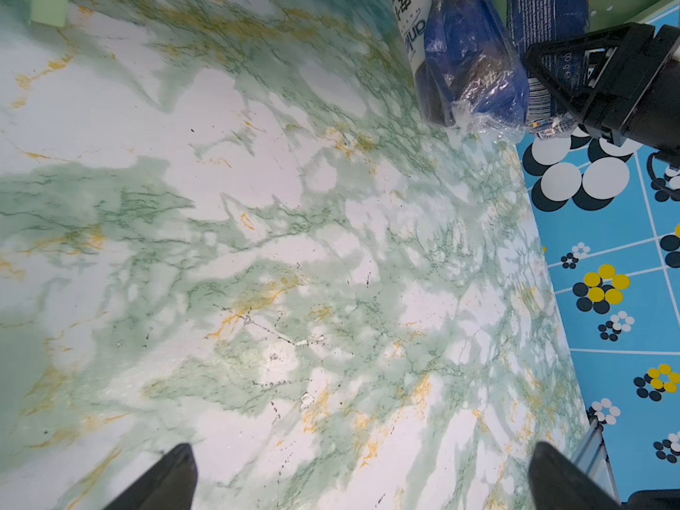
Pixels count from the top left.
Q1. Measure the gap from the fingertips to the white label at x=409, y=4.
A: 0.189 metres B: 0.388 metres
A1. A

